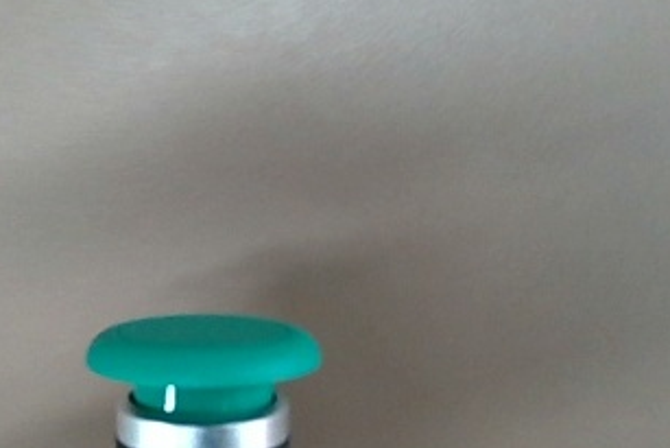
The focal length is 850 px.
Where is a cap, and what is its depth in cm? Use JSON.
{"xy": [201, 350], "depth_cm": 13.4}
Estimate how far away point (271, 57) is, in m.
0.223
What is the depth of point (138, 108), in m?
0.228
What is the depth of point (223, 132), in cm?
22.8
